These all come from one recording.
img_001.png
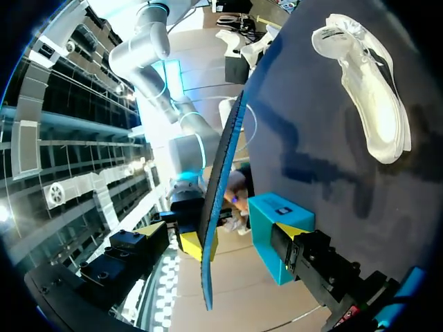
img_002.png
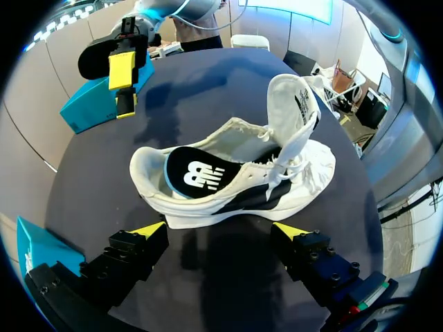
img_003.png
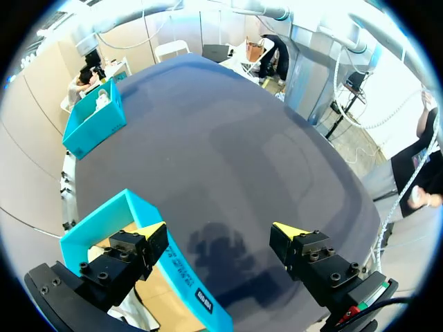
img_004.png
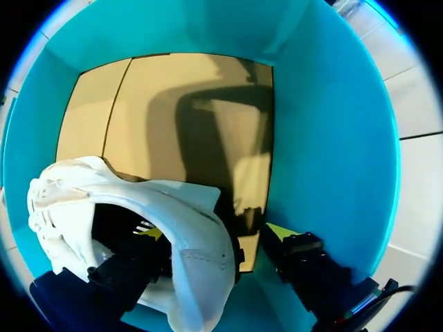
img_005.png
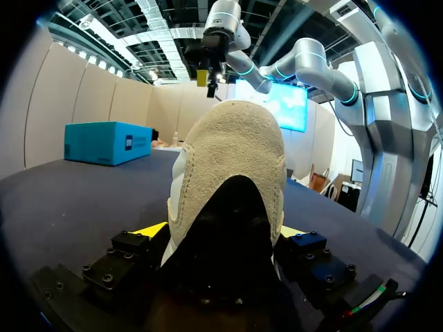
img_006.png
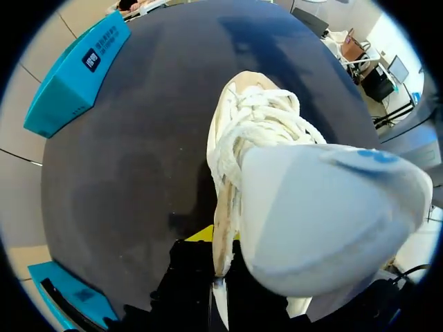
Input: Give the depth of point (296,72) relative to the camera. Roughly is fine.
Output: 0.2 meters.
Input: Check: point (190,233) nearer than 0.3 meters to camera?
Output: Yes.
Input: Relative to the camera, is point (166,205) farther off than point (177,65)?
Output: No.
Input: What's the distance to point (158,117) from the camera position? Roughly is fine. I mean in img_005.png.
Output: 2.4 meters.
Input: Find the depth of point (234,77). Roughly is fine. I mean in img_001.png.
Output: 1.4 meters.
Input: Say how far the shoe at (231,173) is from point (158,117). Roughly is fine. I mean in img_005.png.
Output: 2.8 meters.
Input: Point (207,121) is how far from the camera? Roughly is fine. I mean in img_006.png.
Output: 0.2 meters.
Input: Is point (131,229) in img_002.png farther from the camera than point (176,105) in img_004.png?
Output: Yes.
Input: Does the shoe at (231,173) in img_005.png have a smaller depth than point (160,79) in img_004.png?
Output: Yes.
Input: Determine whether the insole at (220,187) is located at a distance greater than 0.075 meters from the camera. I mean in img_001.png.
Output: Yes.
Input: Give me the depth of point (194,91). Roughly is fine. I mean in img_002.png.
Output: 0.4 meters.
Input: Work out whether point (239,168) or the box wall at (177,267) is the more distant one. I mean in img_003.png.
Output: Point (239,168).
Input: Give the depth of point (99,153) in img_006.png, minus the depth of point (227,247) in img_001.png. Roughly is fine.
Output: -2.1 meters.
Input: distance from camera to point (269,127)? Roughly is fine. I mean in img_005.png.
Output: 0.1 meters.
